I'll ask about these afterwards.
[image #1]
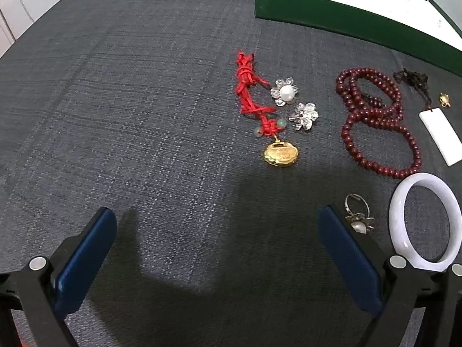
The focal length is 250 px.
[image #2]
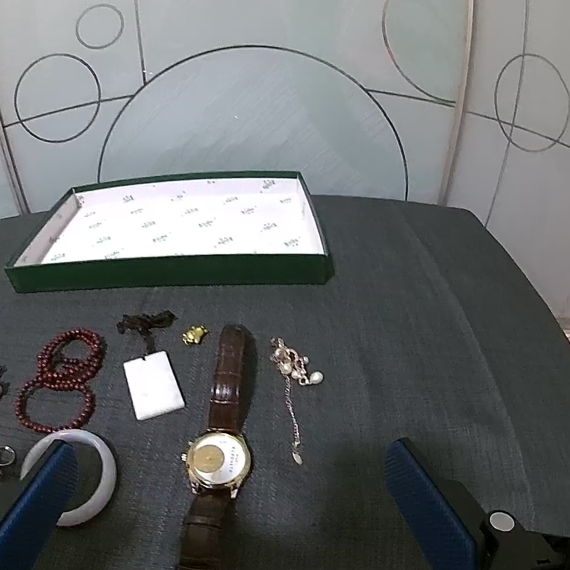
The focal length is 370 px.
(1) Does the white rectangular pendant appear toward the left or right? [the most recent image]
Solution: left
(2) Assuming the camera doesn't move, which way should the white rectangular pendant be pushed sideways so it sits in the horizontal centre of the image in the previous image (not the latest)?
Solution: left
